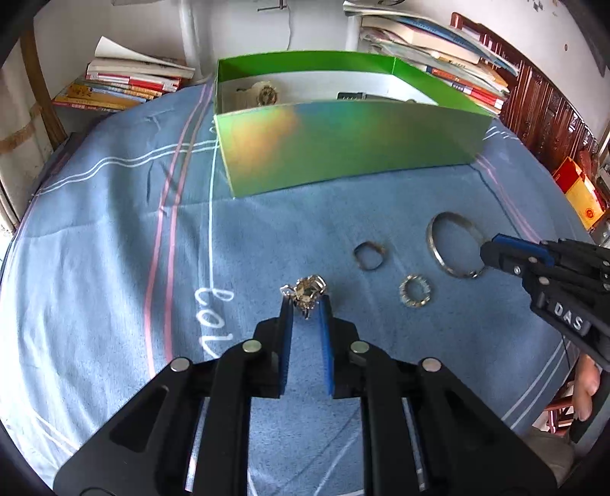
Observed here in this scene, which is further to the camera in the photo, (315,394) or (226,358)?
(315,394)

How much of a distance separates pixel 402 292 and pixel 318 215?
3.15 inches

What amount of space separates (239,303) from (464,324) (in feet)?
0.491

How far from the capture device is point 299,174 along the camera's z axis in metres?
0.176

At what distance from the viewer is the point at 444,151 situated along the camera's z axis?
0.196m

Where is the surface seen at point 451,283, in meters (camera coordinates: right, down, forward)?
(0.105, 0.030, 0.143)

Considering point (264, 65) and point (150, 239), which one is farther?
point (264, 65)

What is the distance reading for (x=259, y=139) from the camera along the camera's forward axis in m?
0.139

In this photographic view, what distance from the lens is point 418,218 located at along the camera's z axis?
0.175 m

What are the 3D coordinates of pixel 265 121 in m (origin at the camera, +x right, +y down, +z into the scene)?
(-0.024, -0.074, 0.129)

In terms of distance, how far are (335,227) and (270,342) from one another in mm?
103

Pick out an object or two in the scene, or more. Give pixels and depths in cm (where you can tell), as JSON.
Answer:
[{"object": "watch", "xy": [265, 94], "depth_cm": 23.7}, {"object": "small gold brooch", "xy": [307, 290], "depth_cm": 13.0}, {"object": "sparkly ring", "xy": [414, 292]}, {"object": "shiny green box", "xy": [343, 153], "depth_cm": 17.0}, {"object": "dark ring", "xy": [369, 256]}]

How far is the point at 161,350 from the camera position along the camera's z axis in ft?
0.362

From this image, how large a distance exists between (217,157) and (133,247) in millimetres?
118

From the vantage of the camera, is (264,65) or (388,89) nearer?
(264,65)

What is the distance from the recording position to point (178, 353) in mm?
111

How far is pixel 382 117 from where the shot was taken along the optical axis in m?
0.148

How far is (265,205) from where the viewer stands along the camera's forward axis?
176 mm
